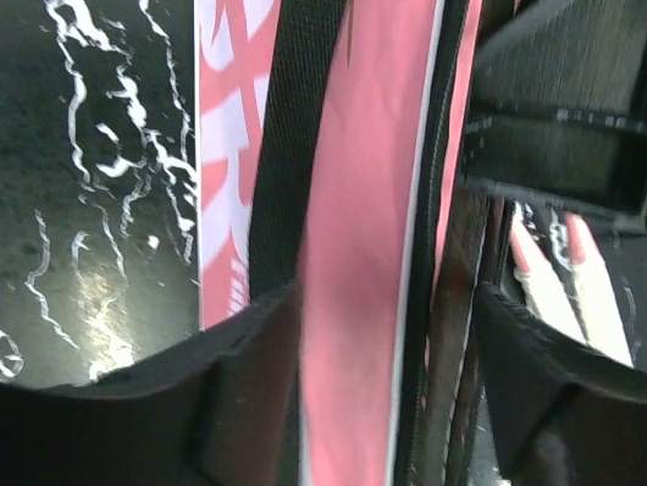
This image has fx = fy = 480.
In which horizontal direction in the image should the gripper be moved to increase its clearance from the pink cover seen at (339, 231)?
right
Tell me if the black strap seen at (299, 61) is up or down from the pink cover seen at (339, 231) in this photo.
up
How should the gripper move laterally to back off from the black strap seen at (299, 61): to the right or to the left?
right
